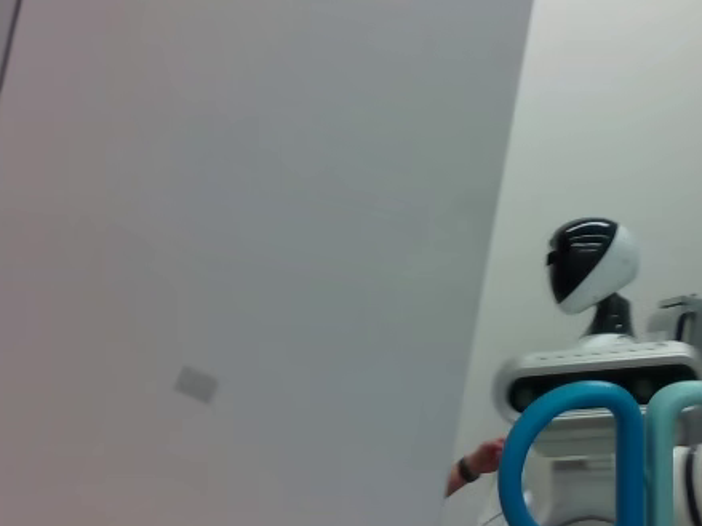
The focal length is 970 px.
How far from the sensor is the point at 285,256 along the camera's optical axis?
0.754 m

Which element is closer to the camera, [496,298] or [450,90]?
[450,90]

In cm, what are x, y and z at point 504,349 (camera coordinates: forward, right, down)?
(251.9, 39.9, 22.5)

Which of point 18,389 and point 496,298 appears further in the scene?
point 496,298

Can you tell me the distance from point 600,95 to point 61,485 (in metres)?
2.067

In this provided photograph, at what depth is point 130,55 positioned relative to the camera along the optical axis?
770 millimetres

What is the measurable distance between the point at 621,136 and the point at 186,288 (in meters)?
1.974

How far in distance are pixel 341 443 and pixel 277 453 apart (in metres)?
0.049

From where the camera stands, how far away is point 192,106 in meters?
0.766

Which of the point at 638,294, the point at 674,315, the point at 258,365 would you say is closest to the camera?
the point at 258,365

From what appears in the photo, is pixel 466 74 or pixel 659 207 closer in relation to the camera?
pixel 466 74

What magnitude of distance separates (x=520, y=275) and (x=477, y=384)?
1.002ft

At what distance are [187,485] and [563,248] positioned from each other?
4.629 ft

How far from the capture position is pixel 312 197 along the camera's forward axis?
2.483 ft

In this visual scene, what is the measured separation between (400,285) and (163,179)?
0.655ft

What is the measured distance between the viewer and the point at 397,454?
2.418ft

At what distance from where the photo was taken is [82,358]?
0.753 m

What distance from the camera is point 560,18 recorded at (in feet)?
8.352

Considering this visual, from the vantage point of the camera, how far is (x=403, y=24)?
0.767 m

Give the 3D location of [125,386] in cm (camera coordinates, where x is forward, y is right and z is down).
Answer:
(75.0, -17.0, 9.3)

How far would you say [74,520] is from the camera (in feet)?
2.439

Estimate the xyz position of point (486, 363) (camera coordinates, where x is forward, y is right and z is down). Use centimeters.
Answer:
(250.7, 35.2, 26.2)

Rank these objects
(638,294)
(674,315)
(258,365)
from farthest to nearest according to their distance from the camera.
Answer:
(638,294) > (674,315) > (258,365)
